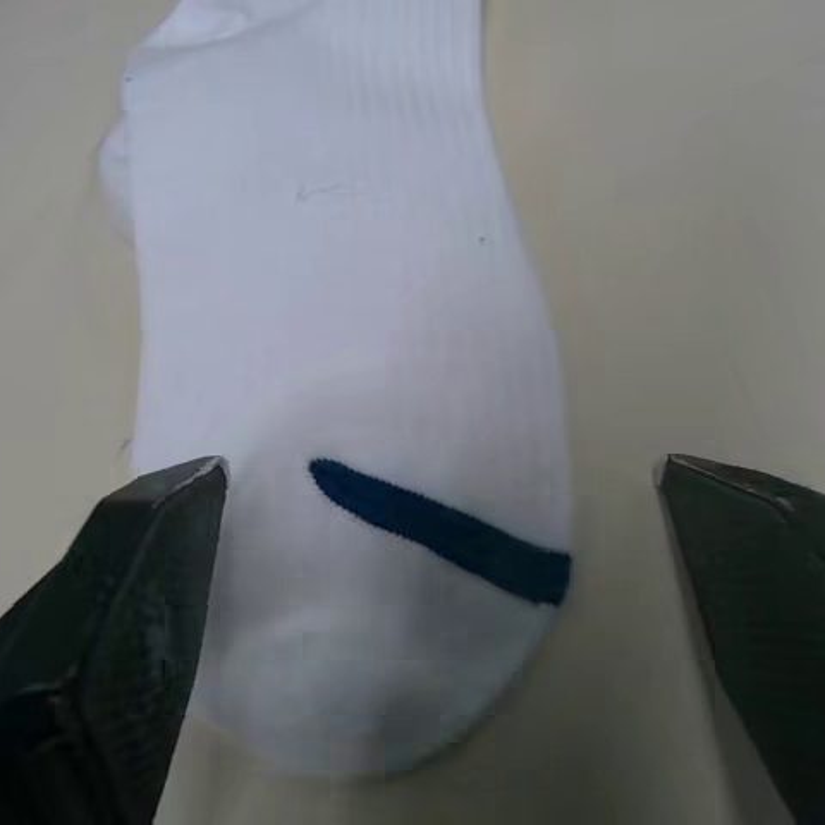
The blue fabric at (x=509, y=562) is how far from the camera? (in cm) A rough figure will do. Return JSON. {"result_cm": 10}
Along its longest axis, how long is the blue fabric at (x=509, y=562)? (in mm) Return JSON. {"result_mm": 40}
